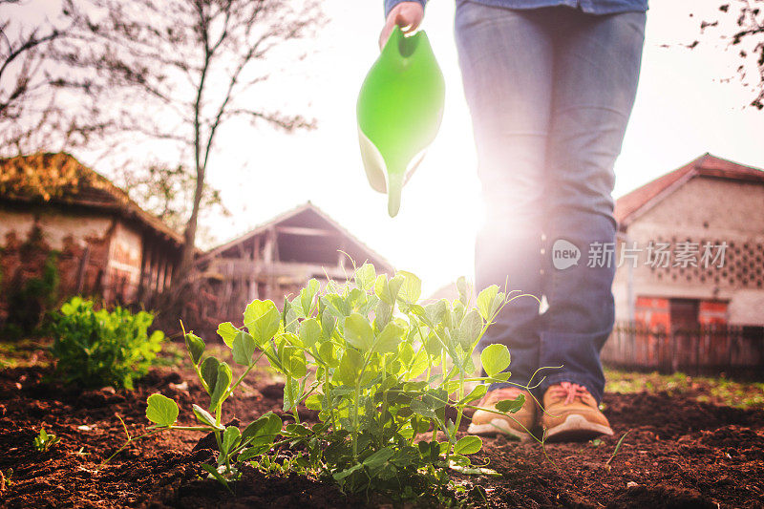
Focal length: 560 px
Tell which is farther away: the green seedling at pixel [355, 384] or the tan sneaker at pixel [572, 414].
tan sneaker
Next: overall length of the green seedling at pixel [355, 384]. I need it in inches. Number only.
16.5
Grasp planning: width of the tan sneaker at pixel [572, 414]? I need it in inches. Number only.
4.3
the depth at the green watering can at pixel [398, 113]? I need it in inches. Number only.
33.6
